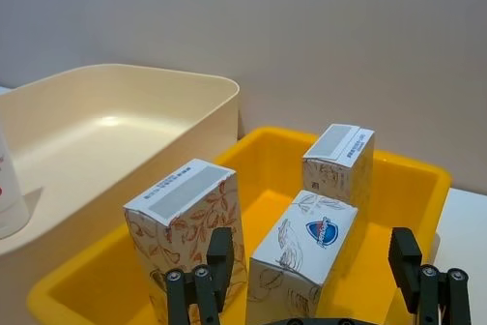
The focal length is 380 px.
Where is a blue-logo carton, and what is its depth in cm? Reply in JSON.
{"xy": [306, 247], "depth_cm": 17.8}
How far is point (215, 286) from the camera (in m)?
0.145
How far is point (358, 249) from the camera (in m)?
0.315
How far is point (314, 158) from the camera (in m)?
0.253
